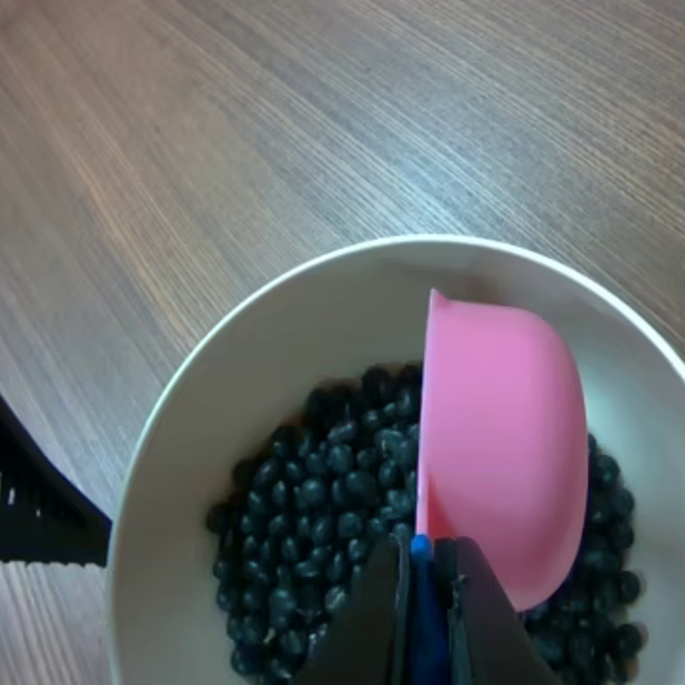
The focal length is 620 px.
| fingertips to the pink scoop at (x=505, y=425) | Right 1.5 cm / up 0.6 cm / forward 3.2 cm. |
